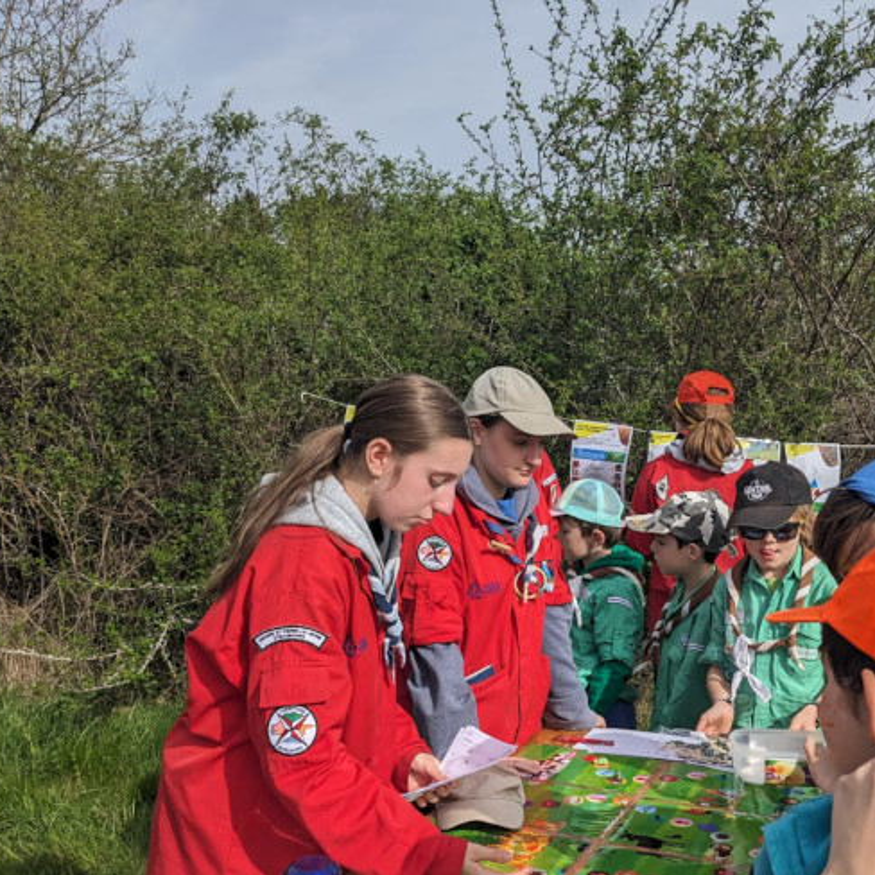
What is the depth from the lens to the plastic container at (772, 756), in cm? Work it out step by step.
Opposite edges: (728, 737), (816, 737)
True span parallel to the image plane: about 24.7 cm
Span in the image = 816 - 728 = 88 px
Focal length: about 940 px
Distance from the camera = focal length * true span / span in the image = 940 * 24.7 / 88 = 263.8 cm
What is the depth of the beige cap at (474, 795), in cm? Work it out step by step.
Opposite edges: (436, 806), (525, 806)
True span parallel to the image plane: about 21.0 cm
Span in the image = 525 - 436 = 89 px
Distance from the camera = focal length * true span / span in the image = 940 * 21.0 / 89 = 221.8 cm
